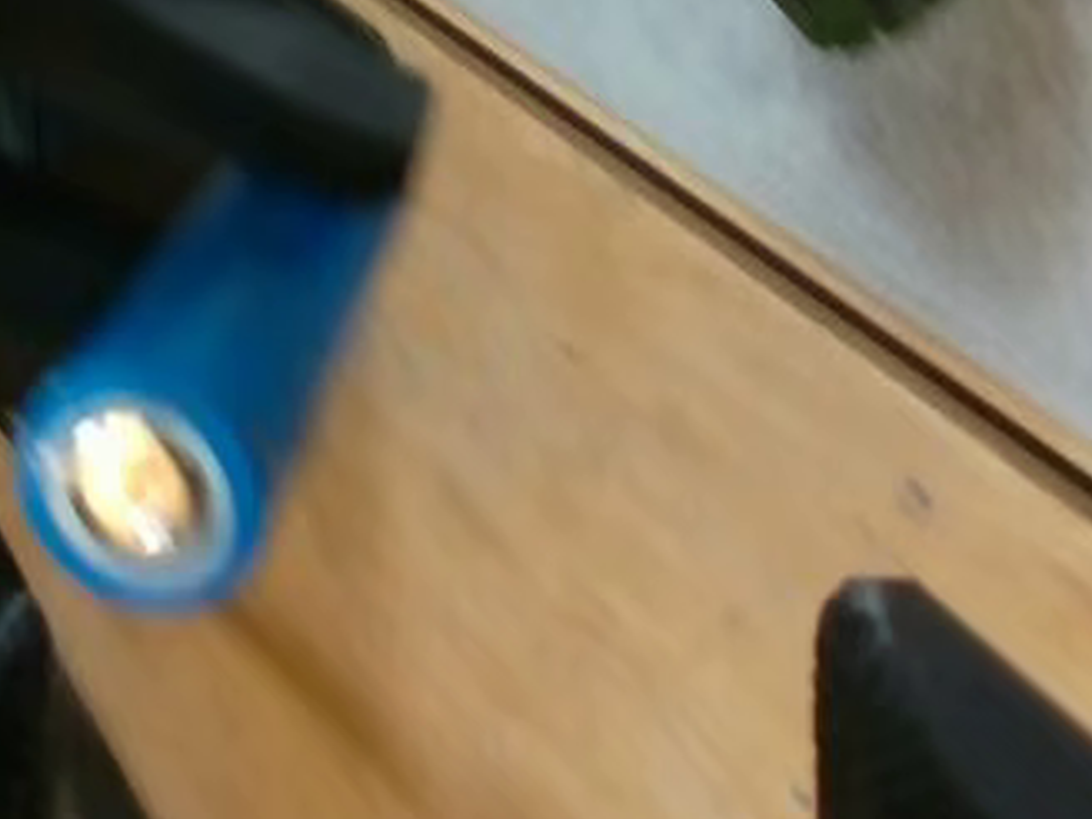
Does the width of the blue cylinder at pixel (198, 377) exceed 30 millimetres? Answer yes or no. No.
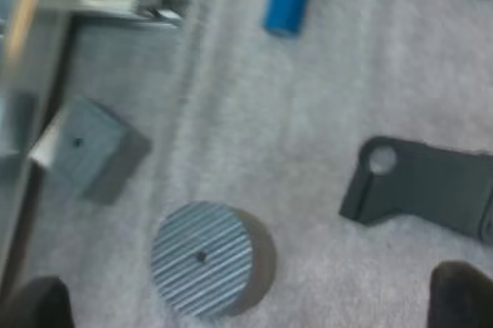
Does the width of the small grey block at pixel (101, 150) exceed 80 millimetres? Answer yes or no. No.
